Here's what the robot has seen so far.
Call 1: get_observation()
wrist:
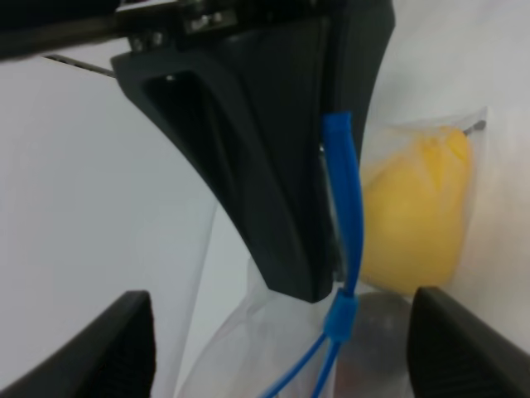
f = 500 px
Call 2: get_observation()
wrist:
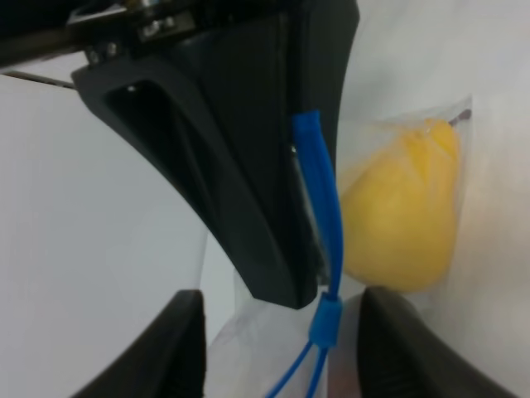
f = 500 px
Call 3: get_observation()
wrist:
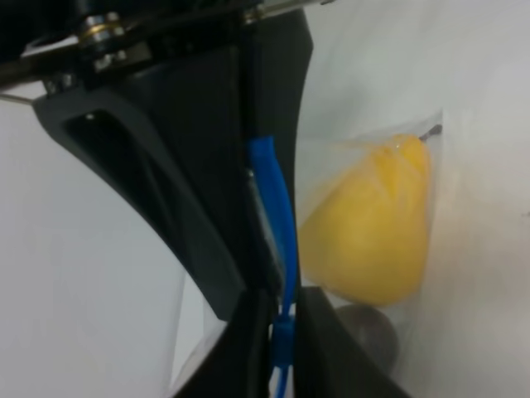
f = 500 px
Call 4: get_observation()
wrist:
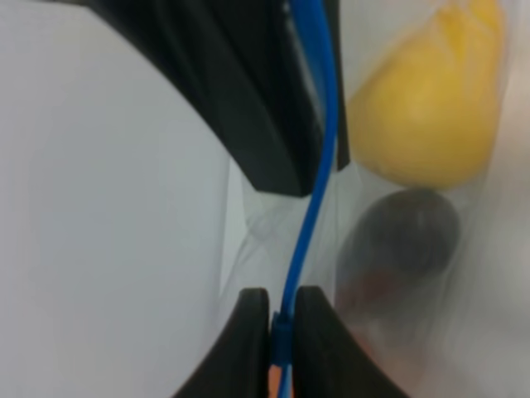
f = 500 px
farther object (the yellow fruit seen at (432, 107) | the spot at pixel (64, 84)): The spot at pixel (64, 84)
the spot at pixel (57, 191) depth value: 0.43 meters
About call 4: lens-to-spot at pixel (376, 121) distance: 0.22 meters
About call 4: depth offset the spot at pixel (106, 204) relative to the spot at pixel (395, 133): 0.24 meters
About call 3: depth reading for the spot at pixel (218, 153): 0.11 meters
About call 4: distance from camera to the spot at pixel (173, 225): 0.49 meters
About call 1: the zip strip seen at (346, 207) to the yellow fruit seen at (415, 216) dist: 0.12 meters
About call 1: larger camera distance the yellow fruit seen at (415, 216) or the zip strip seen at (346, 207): The yellow fruit
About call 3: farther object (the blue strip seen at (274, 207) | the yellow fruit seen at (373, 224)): The yellow fruit
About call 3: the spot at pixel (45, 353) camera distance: 0.45 meters
